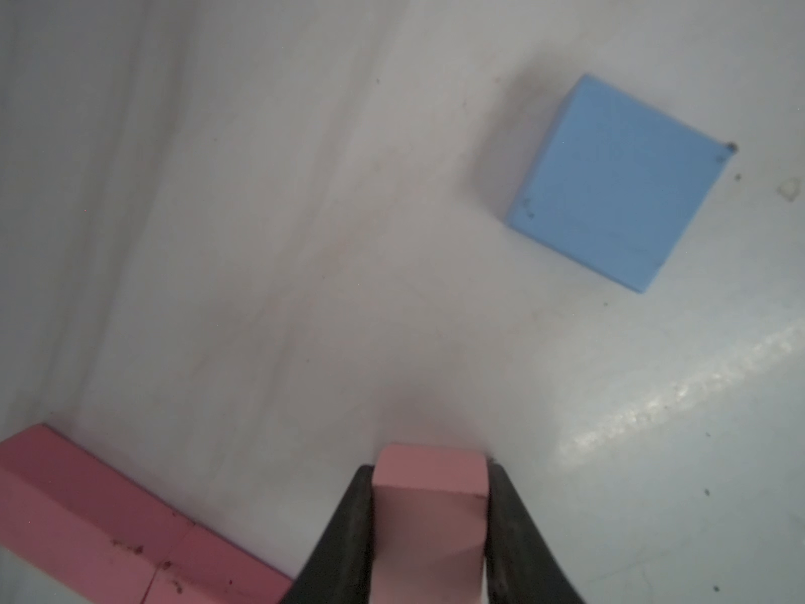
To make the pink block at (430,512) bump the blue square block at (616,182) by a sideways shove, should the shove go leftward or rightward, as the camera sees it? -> rightward
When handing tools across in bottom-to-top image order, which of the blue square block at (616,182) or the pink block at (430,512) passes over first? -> the pink block
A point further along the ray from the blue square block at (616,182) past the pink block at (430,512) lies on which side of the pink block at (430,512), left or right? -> left
